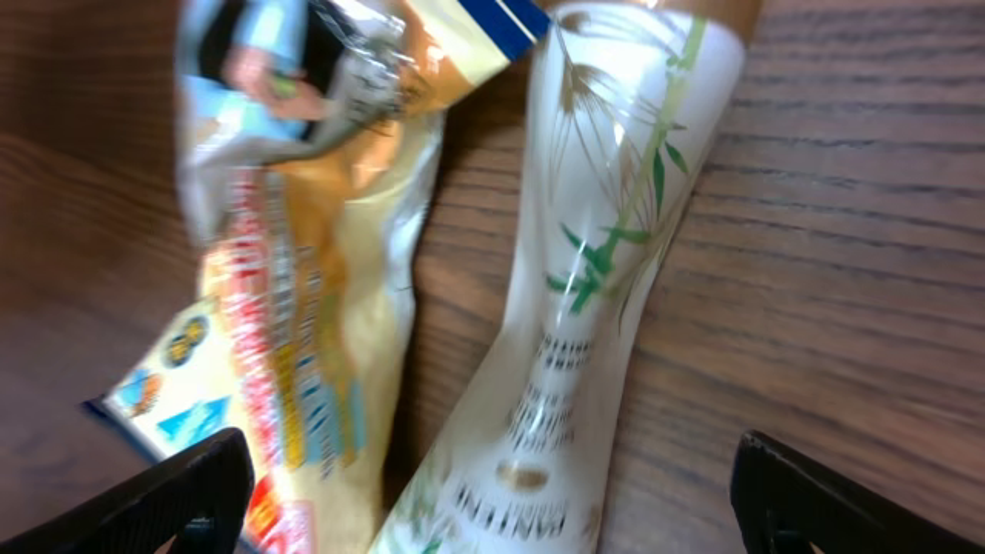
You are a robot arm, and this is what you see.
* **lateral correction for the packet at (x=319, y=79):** left
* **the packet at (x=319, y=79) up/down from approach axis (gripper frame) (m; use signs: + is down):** -0.07
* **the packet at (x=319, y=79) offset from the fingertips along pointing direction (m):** 0.04
